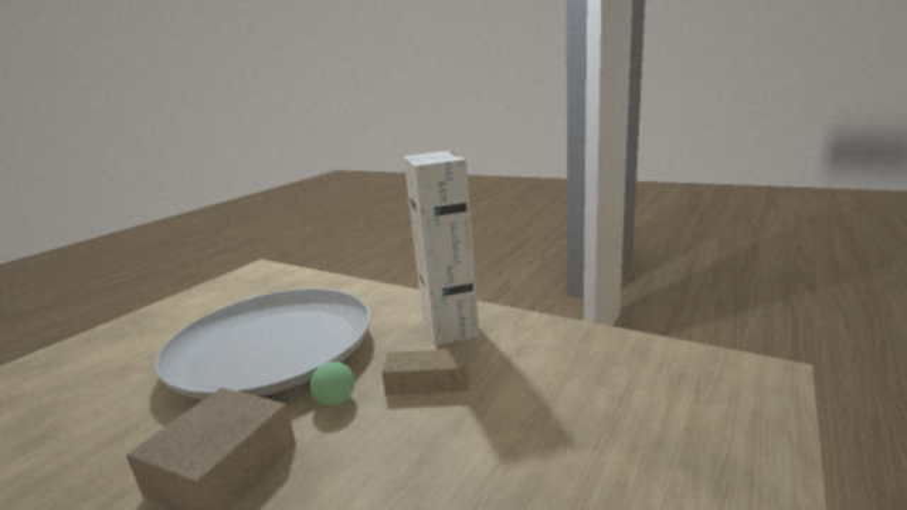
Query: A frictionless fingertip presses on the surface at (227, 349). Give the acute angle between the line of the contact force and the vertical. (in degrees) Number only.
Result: 0
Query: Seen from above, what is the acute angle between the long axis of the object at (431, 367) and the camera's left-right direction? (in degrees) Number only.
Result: 2
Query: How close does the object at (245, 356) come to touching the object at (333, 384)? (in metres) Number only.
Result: 0.005
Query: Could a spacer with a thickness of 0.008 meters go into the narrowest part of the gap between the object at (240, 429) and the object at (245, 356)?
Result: Yes.
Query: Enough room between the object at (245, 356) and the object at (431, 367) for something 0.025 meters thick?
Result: Yes.
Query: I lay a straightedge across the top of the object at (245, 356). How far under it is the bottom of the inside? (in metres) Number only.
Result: 0.023
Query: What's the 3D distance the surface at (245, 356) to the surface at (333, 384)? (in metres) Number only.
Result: 0.174
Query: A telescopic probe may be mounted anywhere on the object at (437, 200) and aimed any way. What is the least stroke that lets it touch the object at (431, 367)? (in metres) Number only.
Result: 0.053
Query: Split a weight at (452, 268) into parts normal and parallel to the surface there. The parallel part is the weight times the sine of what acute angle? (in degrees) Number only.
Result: 90
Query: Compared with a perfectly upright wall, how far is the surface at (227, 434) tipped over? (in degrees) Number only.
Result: 90
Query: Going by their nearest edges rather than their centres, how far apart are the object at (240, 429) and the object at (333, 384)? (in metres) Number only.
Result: 0.042
